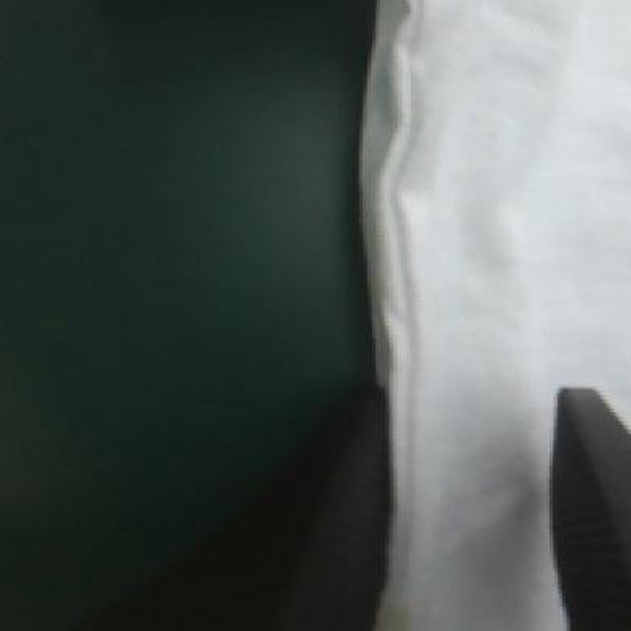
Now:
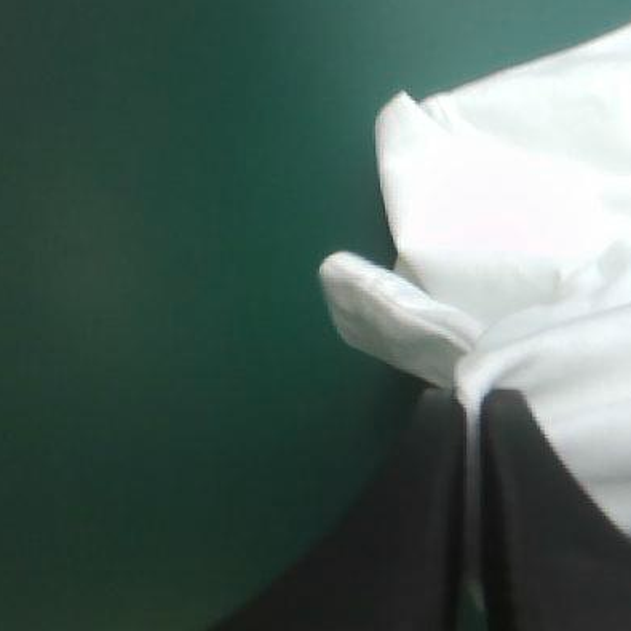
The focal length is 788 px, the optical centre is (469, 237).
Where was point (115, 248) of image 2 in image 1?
out of view
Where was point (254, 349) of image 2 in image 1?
out of view
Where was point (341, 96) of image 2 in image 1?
out of view
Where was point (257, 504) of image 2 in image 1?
out of view
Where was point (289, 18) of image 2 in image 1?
out of view
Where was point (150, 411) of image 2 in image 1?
out of view
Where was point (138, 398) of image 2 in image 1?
out of view
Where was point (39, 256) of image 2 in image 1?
out of view
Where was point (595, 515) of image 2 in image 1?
on the gripper
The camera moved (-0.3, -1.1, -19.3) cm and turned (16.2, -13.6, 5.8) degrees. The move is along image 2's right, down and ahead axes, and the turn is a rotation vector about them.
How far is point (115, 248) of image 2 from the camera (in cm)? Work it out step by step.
Match in image 1: out of view, so can't triangulate
Depth ≈ 34.3 cm
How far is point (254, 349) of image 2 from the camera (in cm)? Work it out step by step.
Match in image 1: out of view, so can't triangulate
Depth ≈ 32.2 cm
